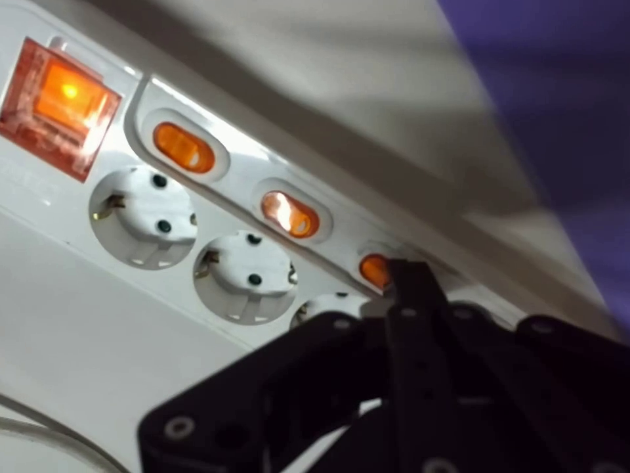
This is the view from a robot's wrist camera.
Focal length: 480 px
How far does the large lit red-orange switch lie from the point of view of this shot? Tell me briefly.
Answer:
158 millimetres from the camera.
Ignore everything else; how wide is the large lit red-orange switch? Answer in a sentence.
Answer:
I'd estimate 33 millimetres.
